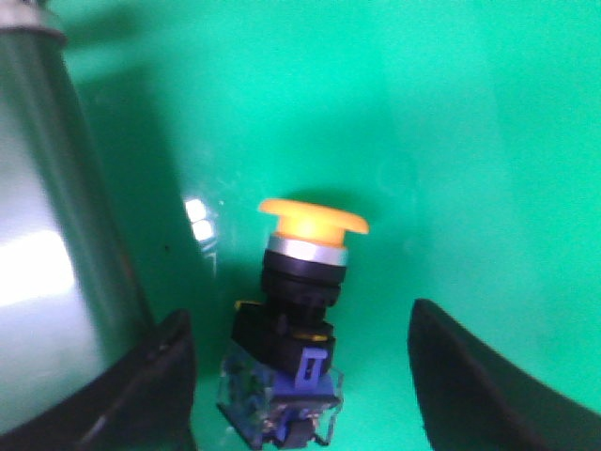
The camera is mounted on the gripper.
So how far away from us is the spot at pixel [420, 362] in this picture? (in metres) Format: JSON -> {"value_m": 0.108}
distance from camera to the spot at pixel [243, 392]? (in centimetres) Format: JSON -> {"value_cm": 15.4}
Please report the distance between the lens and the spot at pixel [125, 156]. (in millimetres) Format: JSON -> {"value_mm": 173}
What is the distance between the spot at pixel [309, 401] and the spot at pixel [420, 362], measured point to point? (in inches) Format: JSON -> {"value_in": 2.0}
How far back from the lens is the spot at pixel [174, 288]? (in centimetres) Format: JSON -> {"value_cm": 17.7}
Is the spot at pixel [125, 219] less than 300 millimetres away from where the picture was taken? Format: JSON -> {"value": true}
